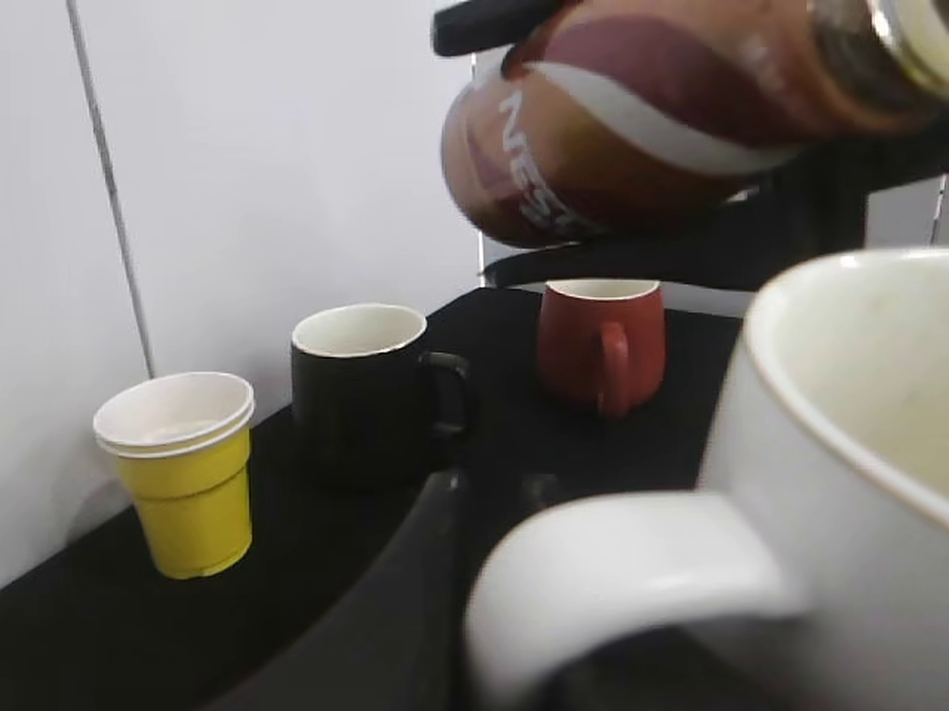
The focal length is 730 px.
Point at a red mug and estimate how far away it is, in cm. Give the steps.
Position in the image: (602, 339)
Edges: (537, 348), (666, 348)
Apparent size = 666 - 537 = 129 px
Real size ≈ 9.1 cm
Depth = focal length · real size / apparent size = 730 · 9.1 / 129 = 51.5 cm
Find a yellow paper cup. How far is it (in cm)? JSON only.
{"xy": [177, 476], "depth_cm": 34.0}
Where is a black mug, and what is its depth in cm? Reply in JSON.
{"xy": [365, 385], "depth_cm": 41.3}
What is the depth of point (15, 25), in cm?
33.8
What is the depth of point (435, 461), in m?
0.45
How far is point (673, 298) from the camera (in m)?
0.69
